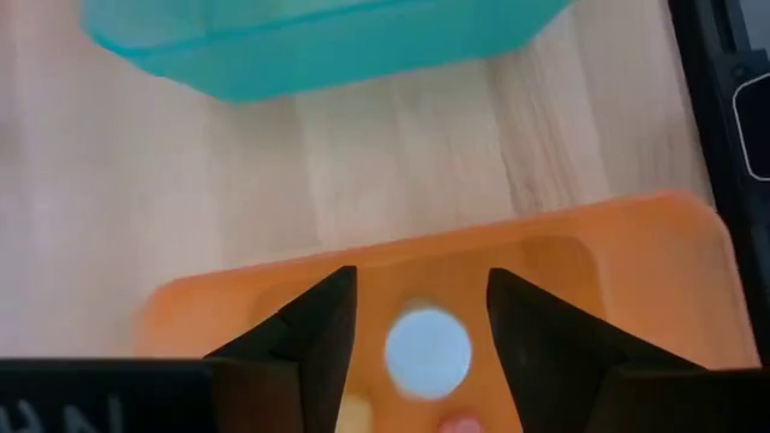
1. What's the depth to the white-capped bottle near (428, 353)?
About 119 millimetres from the camera.
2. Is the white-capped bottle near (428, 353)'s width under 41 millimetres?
yes
